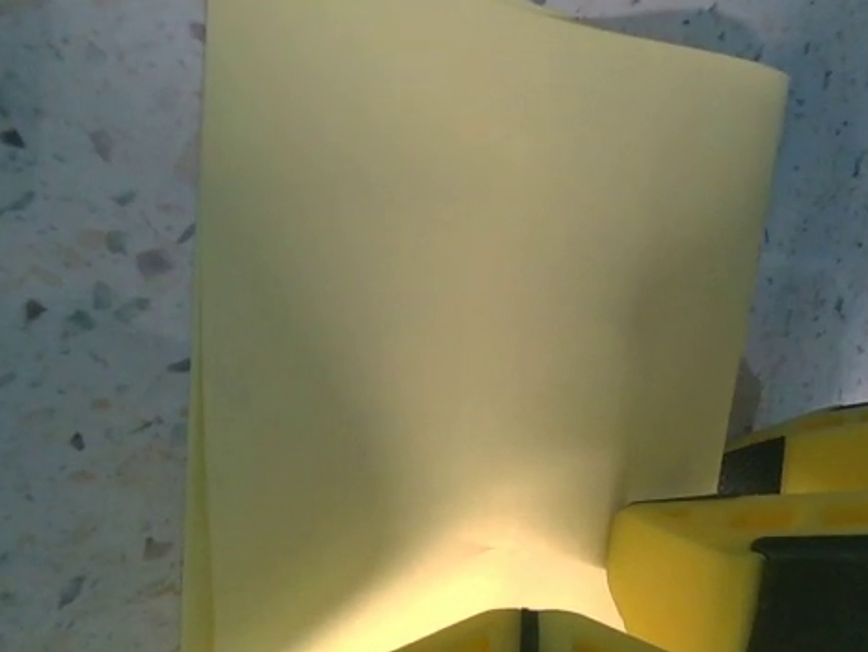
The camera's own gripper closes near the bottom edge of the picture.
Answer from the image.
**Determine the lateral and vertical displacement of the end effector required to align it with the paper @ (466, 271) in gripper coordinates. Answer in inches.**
0.4 inches to the left, then 1.6 inches up.

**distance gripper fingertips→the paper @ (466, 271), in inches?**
2.0 inches.

